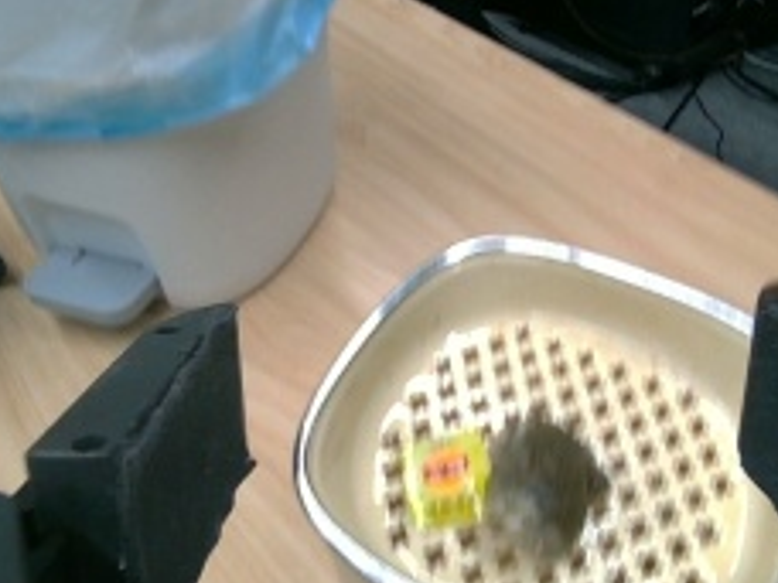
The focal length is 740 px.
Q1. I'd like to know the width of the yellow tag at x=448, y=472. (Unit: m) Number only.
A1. 0.025

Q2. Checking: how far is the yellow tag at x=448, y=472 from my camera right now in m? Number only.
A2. 0.235

